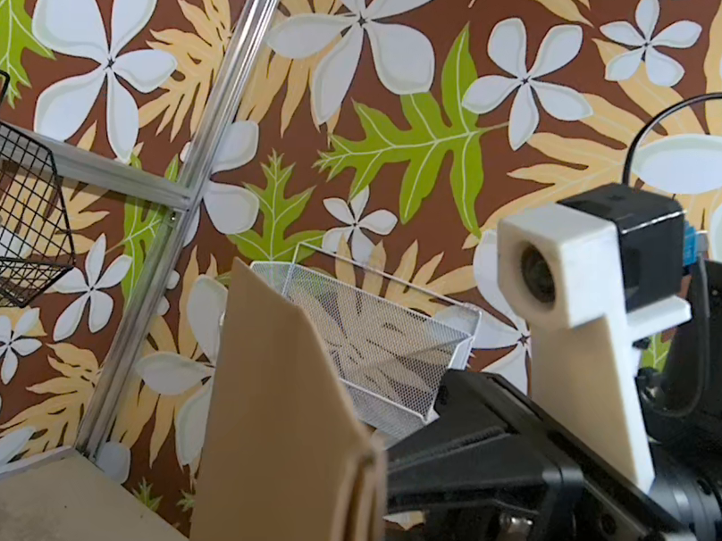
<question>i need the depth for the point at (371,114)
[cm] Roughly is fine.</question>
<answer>approx. 78 centimeters</answer>
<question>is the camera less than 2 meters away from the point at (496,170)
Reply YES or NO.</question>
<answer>YES</answer>
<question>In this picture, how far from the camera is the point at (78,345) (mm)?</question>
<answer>approx. 769 millimeters</answer>
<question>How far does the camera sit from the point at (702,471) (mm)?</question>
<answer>approx. 245 millimeters</answer>
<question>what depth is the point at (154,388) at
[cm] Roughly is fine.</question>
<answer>approx. 85 centimeters</answer>
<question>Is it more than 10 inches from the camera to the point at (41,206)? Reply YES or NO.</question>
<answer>YES</answer>
